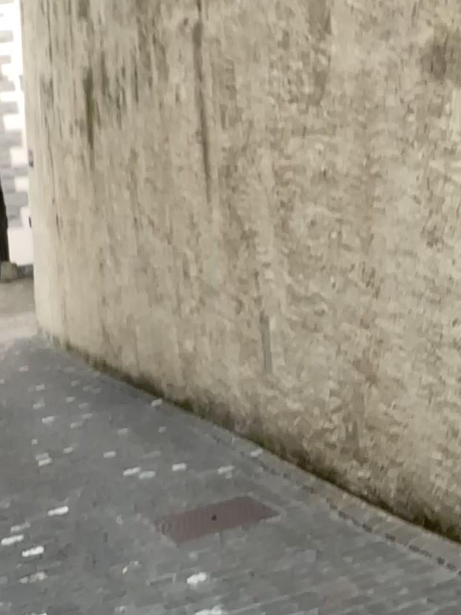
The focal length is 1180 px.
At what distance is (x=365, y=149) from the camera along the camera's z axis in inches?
180

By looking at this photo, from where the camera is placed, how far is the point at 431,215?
4.09 metres

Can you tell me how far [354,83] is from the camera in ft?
15.0

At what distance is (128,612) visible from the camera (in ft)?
13.7

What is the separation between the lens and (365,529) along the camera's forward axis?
4.79m

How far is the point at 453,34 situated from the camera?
375cm

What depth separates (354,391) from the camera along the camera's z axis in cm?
503
